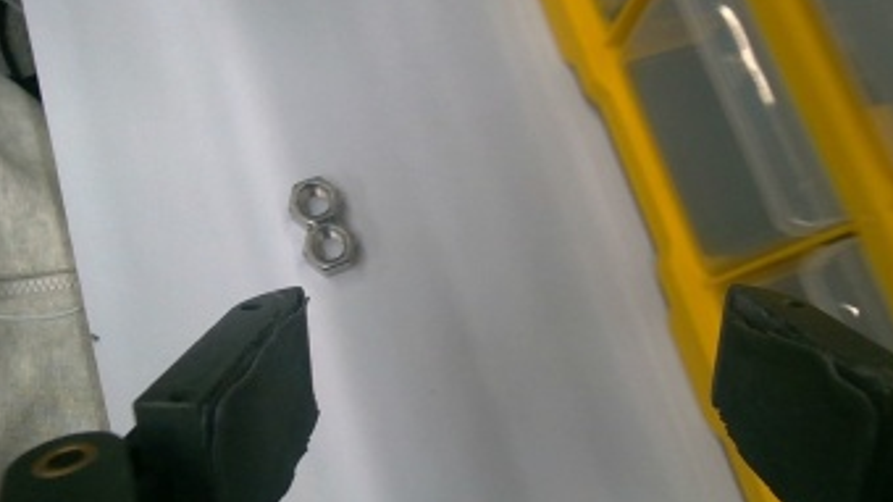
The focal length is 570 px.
- How far is the steel nut seen at (x=316, y=198) from me, looking through this camera? Roughly is fine.
- 10 inches
- Is the steel nut seen at (x=316, y=198) small enough across to fit a 0.4 inches opening?
- nope
